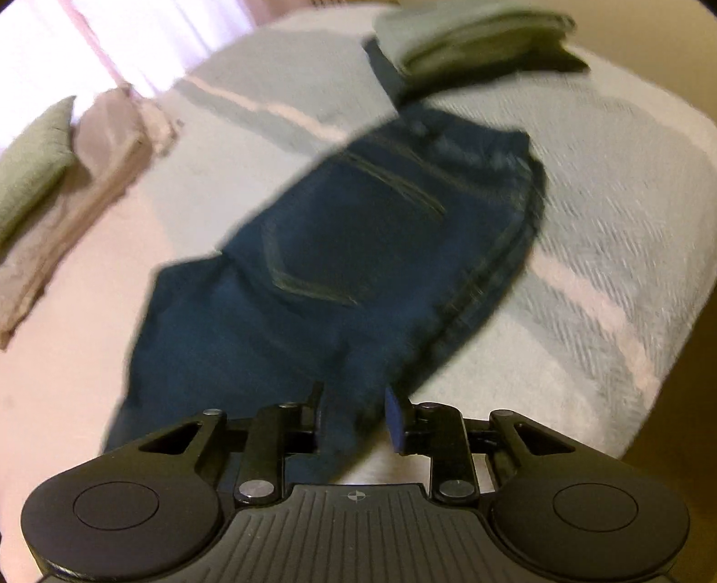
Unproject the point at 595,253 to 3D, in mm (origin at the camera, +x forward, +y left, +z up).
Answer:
(224, -191, 34)

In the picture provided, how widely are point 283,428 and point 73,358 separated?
0.424 metres

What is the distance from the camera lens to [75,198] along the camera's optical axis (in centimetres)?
52.6

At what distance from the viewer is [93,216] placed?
0.522 m

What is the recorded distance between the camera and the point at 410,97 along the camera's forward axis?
395 mm

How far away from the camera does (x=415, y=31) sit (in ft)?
1.255

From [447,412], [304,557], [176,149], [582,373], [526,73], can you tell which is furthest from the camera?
[176,149]

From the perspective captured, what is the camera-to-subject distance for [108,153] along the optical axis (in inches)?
20.85

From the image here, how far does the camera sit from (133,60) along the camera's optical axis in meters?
1.062

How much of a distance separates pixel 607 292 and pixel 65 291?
71.4 centimetres

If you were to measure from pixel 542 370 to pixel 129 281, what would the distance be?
1.448ft

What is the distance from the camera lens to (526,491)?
2.01 inches

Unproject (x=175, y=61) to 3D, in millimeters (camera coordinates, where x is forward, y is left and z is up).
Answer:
(1209, 891, 1157)

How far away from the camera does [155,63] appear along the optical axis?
1.153m

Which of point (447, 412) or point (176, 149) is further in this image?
point (176, 149)

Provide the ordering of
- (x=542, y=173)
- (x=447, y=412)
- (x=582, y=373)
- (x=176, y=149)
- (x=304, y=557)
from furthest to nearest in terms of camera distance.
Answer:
(x=176, y=149), (x=542, y=173), (x=582, y=373), (x=447, y=412), (x=304, y=557)

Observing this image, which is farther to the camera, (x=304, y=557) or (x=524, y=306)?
(x=524, y=306)

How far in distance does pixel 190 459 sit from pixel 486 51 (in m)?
0.543

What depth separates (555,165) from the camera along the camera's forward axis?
27.2 cm

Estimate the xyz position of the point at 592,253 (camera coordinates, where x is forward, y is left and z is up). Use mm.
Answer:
(225, -187, 33)

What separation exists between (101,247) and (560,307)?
61.1cm

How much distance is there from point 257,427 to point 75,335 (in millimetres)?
445

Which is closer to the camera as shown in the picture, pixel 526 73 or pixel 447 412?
pixel 447 412
